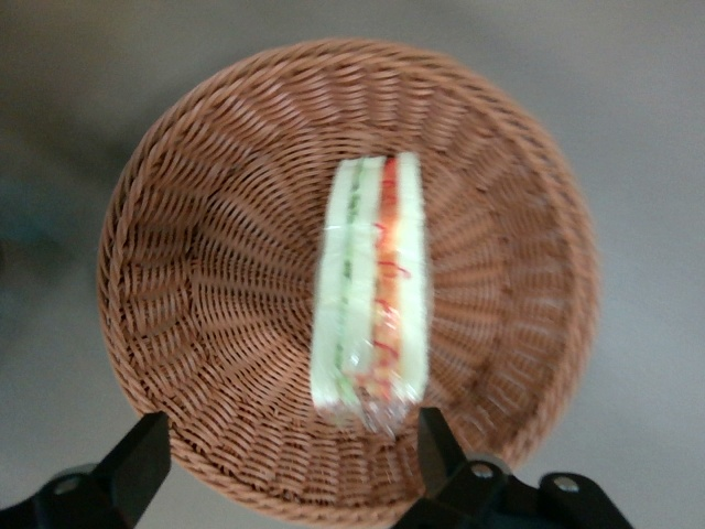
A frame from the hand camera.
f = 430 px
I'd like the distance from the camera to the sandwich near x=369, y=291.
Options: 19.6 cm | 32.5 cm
19.6 cm
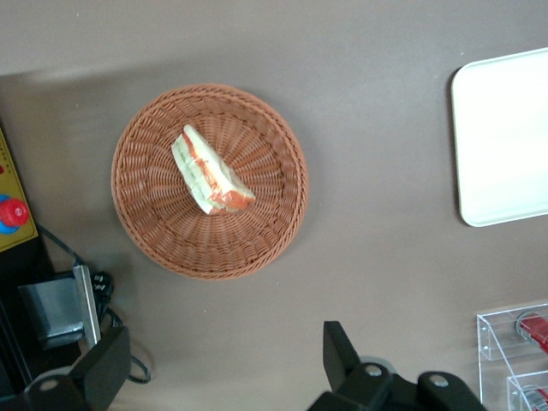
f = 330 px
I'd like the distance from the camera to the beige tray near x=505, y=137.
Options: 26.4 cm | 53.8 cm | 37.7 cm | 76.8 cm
53.8 cm
